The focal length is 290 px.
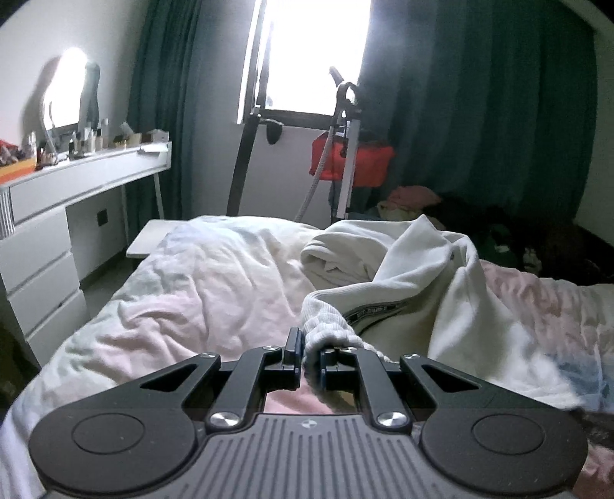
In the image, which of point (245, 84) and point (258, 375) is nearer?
point (258, 375)

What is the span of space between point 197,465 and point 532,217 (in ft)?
6.102

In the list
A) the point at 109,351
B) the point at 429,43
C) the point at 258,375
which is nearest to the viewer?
the point at 258,375

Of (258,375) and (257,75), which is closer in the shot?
(258,375)

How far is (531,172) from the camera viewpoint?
4.008 ft

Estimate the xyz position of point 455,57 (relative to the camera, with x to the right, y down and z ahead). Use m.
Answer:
(0.760, -1.085, 1.053)

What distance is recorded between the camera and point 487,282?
512mm

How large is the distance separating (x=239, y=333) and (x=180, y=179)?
5.041 ft

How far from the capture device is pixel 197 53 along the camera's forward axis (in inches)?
49.58

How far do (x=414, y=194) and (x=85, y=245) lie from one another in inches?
69.26

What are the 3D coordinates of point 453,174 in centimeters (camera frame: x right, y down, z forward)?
(75.3, -47.8, 132.4)

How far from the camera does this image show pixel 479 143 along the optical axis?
4.015 feet

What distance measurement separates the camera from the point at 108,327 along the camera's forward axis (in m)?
0.275

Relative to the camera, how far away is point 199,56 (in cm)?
127.7

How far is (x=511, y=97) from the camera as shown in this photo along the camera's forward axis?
3.514 feet

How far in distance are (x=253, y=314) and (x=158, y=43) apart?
6.321 feet

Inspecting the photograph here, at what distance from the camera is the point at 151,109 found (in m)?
1.385
